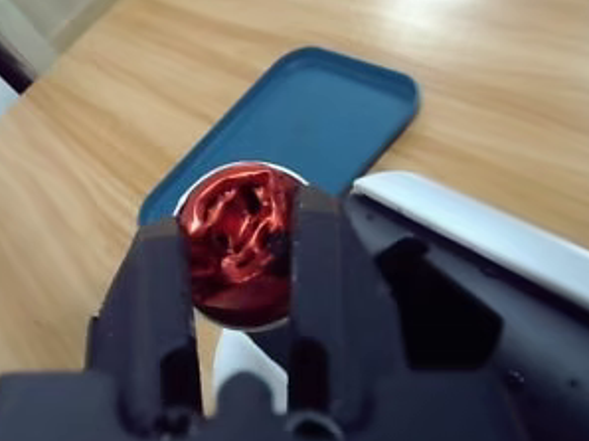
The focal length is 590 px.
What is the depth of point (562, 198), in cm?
36.8
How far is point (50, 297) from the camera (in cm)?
55.5
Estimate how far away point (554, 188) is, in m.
0.375
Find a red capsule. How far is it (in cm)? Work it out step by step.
Pixel: (236, 242)
Edge pixels: (224, 325), (245, 162)
Size in the image = sqrt((245 - 224)^2 + (325 - 162)^2) = 164 px
True size: about 3.3 cm
Distance from the camera = focal length * true size / size in the image = 590 * 3.3 / 164 = 11.9 cm
